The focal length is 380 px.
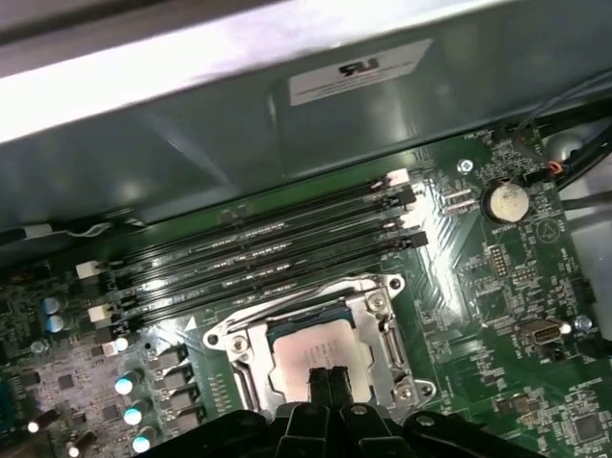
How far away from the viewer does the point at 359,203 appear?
19.1cm

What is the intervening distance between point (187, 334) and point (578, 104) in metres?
0.248

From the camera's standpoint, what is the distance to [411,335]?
0.192 metres

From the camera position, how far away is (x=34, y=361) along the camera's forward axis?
18.6 cm

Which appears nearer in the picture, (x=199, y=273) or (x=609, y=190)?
(x=199, y=273)

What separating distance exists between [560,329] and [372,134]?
0.134 meters

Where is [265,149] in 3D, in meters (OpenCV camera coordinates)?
(-0.013, -0.025, 0.122)

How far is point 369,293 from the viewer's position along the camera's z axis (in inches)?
7.38

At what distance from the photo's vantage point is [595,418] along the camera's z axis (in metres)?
0.194

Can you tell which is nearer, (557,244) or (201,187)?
(201,187)

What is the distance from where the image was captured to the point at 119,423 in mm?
186

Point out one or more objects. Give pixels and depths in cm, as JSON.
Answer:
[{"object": "cpu", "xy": [321, 357], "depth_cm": 18.2}, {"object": "socket", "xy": [316, 339], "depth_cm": 18.3}]

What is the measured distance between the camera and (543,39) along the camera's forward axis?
0.095 meters

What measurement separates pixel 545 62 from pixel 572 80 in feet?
0.179

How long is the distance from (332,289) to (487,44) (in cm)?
12.8

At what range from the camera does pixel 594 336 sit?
193mm

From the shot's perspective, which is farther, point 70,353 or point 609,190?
point 609,190

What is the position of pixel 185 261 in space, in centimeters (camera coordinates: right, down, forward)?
(-5.9, 1.6, 18.8)
